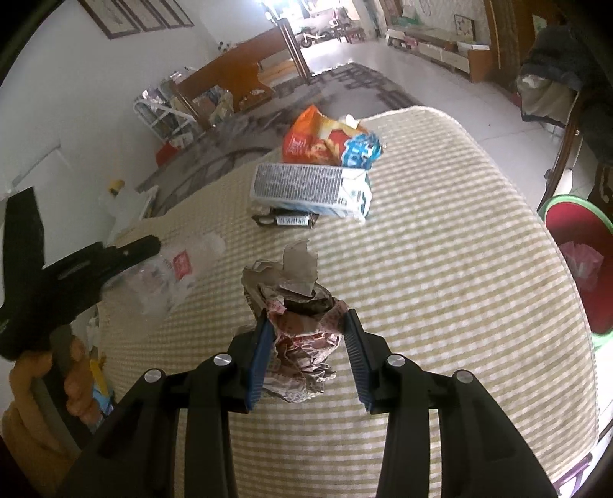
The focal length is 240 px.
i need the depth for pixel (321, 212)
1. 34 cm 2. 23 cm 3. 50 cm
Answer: 2
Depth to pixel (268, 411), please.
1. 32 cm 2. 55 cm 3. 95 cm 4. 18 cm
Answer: 4
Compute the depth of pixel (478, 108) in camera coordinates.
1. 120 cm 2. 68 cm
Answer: 1
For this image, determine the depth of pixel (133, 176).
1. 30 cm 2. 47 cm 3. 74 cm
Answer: 3
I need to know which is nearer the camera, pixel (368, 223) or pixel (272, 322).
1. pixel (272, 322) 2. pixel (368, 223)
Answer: 1
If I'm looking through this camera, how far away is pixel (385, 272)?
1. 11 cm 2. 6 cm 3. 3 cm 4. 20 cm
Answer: 4
